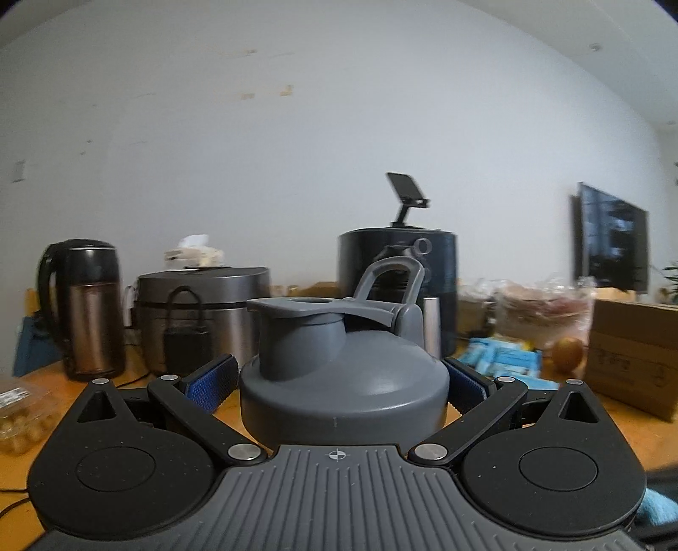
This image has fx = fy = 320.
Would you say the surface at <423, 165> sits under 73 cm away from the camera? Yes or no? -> No
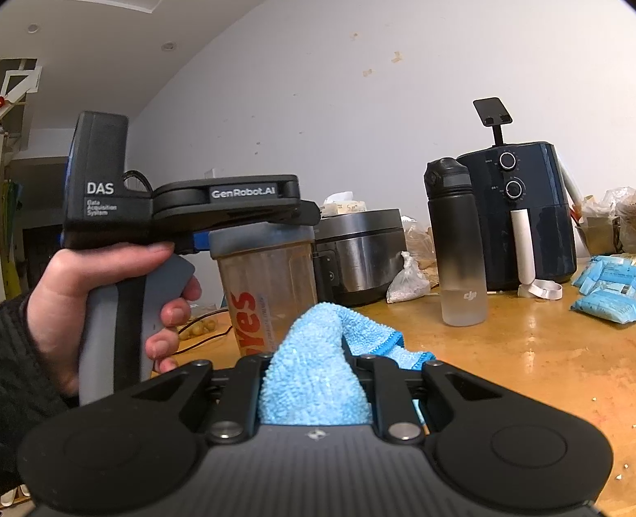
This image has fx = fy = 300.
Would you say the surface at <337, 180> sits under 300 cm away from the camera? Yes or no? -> Yes
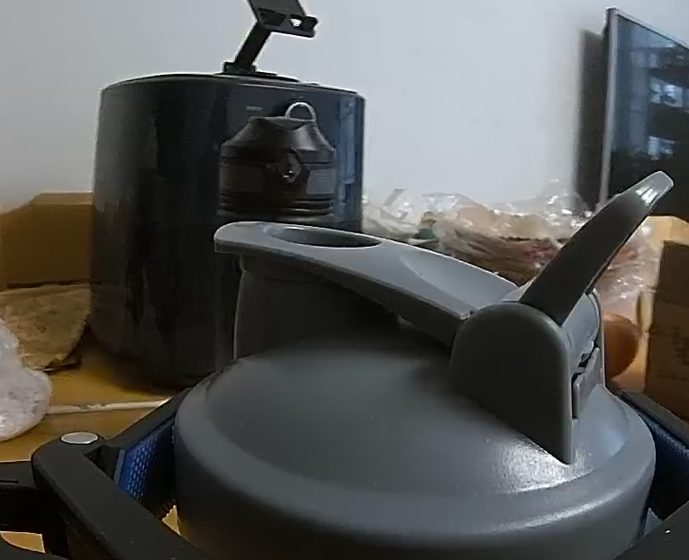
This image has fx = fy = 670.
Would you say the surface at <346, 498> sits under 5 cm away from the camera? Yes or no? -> No
